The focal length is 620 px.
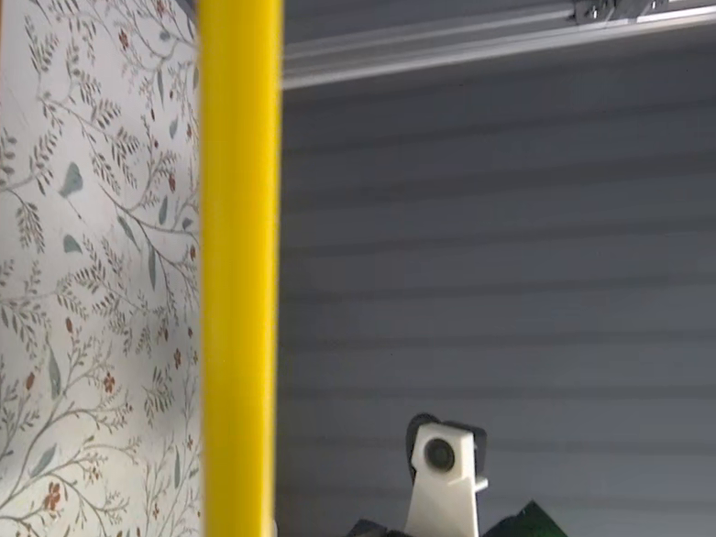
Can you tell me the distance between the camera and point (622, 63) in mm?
780

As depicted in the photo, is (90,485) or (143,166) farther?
(143,166)

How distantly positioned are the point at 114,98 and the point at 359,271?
1.349 ft

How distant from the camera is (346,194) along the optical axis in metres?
0.793

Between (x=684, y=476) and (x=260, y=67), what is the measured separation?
2.656 feet

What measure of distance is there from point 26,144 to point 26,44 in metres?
0.055

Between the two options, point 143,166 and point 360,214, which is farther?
point 360,214

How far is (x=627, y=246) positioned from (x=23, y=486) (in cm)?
67.0

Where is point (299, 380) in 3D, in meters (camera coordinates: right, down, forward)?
(-0.081, 0.134, 0.782)

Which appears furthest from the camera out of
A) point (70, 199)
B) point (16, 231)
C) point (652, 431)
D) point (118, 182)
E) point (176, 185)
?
point (652, 431)

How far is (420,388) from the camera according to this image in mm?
771

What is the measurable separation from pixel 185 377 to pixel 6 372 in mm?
262

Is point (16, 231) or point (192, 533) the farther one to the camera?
point (192, 533)

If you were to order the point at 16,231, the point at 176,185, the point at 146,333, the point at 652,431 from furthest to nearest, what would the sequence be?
the point at 652,431
the point at 176,185
the point at 146,333
the point at 16,231

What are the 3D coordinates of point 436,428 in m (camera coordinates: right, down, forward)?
(0.046, 0.099, 0.423)

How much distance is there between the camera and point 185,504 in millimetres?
539

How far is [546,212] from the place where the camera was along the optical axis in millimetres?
775

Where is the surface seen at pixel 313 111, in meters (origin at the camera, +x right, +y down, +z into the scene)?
(-0.064, -0.188, 0.802)

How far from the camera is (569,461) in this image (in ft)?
2.475

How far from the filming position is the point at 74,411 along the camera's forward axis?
36.1cm

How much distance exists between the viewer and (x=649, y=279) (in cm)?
76.3

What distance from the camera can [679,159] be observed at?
2.522 feet

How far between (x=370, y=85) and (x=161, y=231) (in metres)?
0.384
